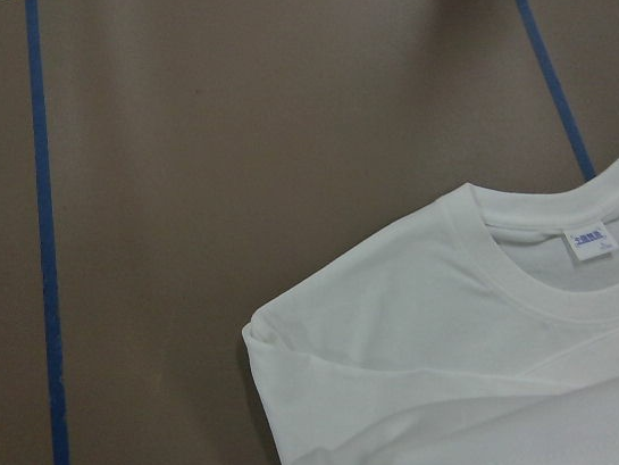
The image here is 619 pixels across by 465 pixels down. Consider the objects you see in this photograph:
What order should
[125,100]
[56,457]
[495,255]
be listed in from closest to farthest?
[56,457]
[495,255]
[125,100]

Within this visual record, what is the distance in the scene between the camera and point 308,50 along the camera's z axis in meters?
0.423

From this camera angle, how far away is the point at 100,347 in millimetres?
353

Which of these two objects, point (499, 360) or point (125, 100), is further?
point (125, 100)

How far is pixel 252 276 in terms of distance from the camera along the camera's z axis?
37.1 centimetres

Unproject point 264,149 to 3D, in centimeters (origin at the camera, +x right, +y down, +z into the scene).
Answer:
(-3.4, -6.3, 39.8)

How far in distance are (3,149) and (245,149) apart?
0.595 ft

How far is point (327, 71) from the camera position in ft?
1.373

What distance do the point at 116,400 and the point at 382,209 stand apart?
0.224 m

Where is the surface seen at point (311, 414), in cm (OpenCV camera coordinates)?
(0.1, 11.8, 34.4)

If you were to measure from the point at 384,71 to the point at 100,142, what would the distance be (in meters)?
0.227

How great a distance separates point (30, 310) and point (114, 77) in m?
0.187

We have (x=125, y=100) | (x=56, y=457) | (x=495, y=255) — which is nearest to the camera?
(x=56, y=457)

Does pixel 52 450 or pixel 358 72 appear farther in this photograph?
pixel 358 72

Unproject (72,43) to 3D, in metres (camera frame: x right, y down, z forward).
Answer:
(-0.190, -0.151, 0.418)

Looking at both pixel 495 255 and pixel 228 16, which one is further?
pixel 228 16

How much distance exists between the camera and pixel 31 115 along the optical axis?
399 mm

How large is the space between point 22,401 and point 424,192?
0.311 meters

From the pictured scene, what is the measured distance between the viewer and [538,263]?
37.9 centimetres

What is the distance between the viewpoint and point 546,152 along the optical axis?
15.92 inches

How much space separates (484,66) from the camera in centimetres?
42.4

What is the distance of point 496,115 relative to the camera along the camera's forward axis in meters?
0.412

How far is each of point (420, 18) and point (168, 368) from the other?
1.101 feet
